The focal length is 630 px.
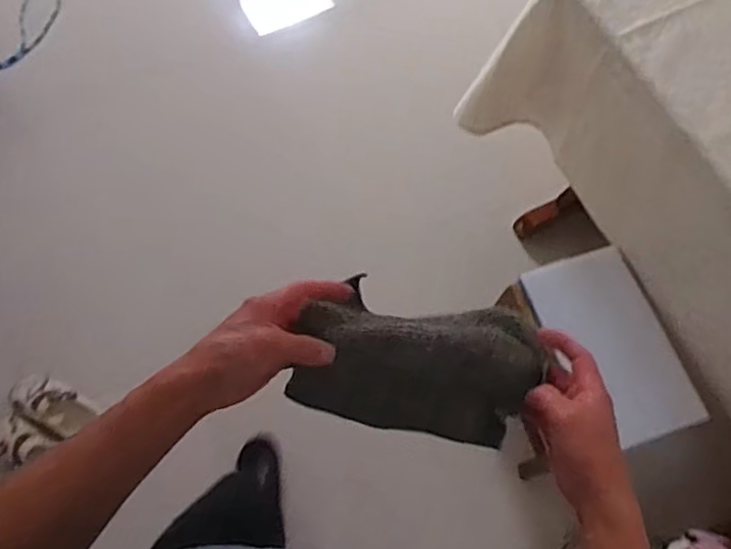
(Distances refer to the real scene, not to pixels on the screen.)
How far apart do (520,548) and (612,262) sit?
2.131 ft

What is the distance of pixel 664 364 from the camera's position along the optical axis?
3.629ft

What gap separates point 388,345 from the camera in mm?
557

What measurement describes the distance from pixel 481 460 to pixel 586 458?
95.0 cm

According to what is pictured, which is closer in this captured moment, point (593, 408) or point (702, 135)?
point (593, 408)

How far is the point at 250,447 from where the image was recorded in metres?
1.45

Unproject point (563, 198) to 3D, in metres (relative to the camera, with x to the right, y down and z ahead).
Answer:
(0.509, -0.195, 1.621)

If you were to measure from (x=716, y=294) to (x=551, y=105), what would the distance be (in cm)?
44.0

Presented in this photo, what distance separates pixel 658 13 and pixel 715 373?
58.3 cm

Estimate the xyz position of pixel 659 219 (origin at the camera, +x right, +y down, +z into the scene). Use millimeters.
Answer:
(490, -91, 1052)

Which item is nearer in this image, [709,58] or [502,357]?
[502,357]

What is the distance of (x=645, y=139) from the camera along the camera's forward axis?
1.00 m

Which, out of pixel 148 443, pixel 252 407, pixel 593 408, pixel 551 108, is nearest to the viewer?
pixel 148 443

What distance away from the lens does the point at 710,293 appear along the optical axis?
1.00 metres

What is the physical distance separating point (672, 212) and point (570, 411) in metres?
0.63

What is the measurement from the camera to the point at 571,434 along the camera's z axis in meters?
0.50

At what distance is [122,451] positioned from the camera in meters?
0.46

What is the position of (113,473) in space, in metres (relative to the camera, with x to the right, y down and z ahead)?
(-0.184, 0.146, 0.460)

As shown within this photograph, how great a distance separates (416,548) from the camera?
138.8 cm

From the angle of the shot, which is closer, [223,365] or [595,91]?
[223,365]

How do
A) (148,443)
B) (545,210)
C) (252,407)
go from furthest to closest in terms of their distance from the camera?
(545,210)
(252,407)
(148,443)

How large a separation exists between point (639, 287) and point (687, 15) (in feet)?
1.50

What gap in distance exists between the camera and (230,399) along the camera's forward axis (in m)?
0.50
